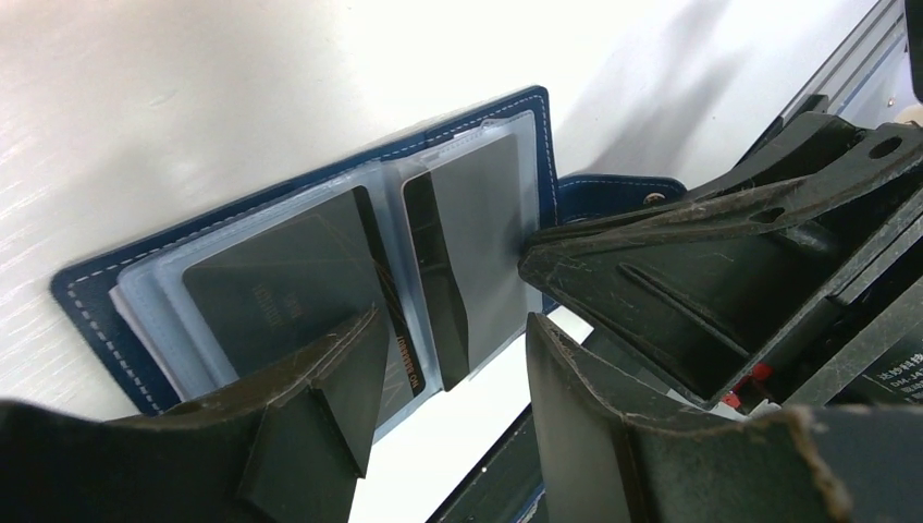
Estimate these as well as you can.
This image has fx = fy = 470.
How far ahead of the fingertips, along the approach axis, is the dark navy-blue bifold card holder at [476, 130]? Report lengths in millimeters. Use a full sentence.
Depth-wise, along the approach, the dark navy-blue bifold card holder at [476, 130] lies in front of the fingers by 52 millimeters.
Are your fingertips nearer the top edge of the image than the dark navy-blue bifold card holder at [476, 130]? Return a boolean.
False.
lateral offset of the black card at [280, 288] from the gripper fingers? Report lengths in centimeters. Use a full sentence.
Taken left-right from the claw, the black card at [280, 288] is located 4.6 centimeters to the left.
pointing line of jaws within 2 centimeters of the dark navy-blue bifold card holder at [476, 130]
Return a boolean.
false
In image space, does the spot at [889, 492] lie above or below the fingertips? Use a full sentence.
The spot at [889, 492] appears below the fingertips in the frame.
